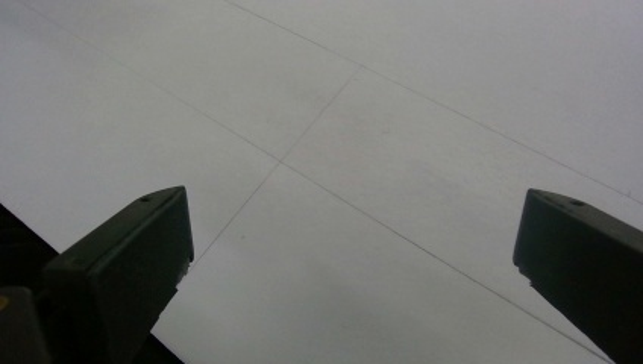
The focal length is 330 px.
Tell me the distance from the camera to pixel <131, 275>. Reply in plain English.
The distance from the camera to pixel <131, 275> is 6.6 cm.
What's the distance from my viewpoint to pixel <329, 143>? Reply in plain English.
The estimated depth of pixel <329, 143> from the camera is 20.3 cm.
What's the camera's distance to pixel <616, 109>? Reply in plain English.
Pixel <616, 109> sits 21.5 cm from the camera.
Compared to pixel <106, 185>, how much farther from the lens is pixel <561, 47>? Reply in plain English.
Compared with pixel <106, 185>, pixel <561, 47> is farther from the lens by 5.0 cm.
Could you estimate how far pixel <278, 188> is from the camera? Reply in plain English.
The image puts pixel <278, 188> at a depth of 19.0 cm.
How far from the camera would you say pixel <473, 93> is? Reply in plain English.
The camera sees pixel <473, 93> at a depth of 22.1 cm.
